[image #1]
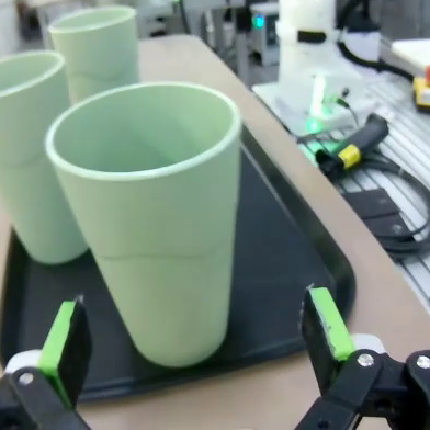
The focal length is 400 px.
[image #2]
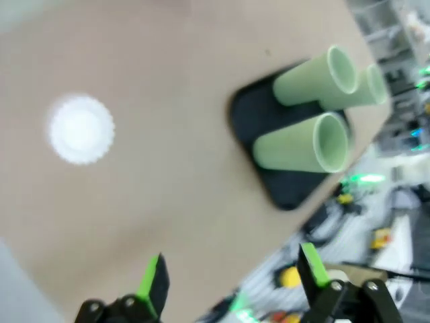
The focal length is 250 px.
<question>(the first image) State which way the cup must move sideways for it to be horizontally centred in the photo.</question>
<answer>Right</answer>
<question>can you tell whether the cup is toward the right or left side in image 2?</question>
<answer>Right</answer>
